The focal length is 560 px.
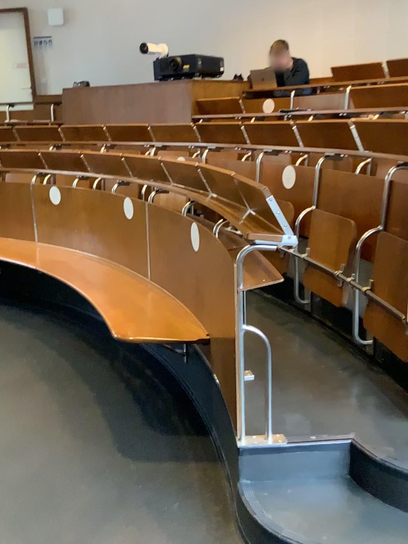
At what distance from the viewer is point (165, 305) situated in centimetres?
301

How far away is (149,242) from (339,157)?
1226mm

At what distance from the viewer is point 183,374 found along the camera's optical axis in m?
3.00

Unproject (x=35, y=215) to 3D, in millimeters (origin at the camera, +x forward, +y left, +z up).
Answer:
(4624, 1390, 463)

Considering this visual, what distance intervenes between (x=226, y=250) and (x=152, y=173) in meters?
1.44

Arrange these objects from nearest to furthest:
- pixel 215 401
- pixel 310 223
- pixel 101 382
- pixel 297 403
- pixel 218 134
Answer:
pixel 297 403, pixel 215 401, pixel 310 223, pixel 101 382, pixel 218 134

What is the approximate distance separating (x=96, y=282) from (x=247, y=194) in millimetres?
1311

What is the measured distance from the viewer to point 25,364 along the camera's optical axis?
3477 millimetres

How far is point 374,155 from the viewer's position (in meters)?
2.85

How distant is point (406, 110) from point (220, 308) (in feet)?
4.39

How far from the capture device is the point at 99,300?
311 cm

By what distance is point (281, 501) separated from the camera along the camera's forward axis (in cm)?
197

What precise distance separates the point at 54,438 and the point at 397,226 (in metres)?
1.88

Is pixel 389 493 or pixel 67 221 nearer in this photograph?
pixel 389 493

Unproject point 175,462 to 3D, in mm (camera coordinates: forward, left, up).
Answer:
(2481, 123, -826)

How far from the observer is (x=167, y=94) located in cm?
471

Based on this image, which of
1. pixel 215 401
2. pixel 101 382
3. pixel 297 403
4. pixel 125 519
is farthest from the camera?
pixel 101 382

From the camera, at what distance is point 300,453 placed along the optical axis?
209cm

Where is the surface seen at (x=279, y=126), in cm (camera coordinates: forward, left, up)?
(369, -50, 97)

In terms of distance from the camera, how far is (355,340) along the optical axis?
9.09 ft

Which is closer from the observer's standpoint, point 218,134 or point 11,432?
point 11,432

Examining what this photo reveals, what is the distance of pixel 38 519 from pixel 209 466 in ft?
2.35
